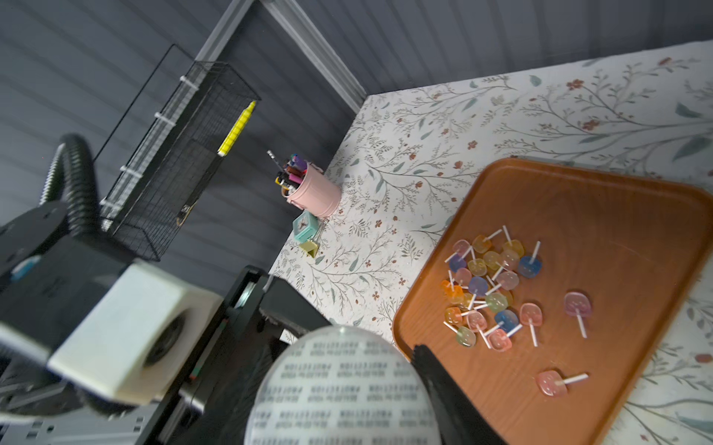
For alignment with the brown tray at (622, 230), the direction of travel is right.
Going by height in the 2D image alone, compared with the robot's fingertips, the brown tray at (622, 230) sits higher.
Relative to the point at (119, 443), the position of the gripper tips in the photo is higher.
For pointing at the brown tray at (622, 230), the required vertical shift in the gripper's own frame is down.
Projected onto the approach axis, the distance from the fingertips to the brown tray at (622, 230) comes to 164 millimeters.
